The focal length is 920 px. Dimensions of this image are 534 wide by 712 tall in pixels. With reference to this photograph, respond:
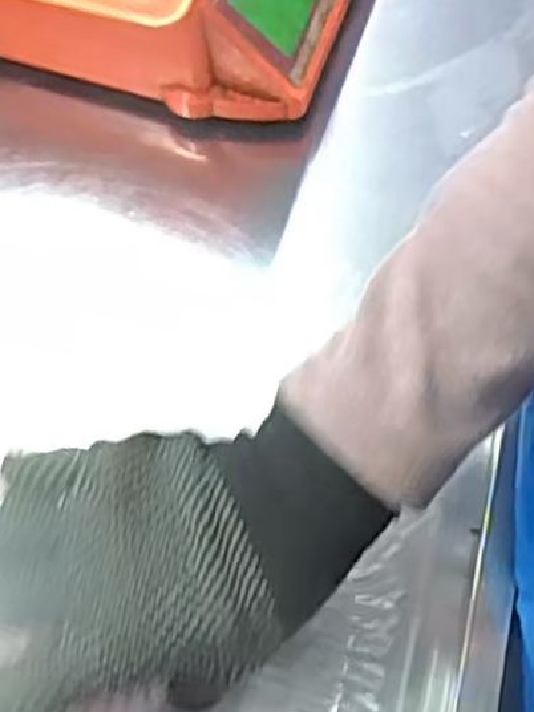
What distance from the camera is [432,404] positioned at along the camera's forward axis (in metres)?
0.31

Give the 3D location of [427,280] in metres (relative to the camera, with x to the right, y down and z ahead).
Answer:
(0.056, -0.027, 0.317)

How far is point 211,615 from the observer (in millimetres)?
313

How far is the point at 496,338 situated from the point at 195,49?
25.8cm

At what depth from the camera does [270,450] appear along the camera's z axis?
1.086 ft

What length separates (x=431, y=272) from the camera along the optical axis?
1.041 feet

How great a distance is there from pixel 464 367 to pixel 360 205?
0.21 meters

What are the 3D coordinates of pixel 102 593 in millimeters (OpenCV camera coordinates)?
(-52, 74, 312)

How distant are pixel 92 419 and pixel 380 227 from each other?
195 millimetres

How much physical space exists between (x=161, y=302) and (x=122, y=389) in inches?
2.14

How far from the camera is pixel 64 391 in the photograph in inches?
20.74

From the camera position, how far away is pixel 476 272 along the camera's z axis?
1.021 feet

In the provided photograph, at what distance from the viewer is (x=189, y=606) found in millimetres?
312

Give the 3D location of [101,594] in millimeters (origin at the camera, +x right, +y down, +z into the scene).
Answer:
(-52, 75, 312)

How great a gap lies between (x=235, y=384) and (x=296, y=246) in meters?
0.09

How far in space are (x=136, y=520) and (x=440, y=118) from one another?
1.045 feet

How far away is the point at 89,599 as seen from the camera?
1.029 ft

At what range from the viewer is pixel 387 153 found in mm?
513
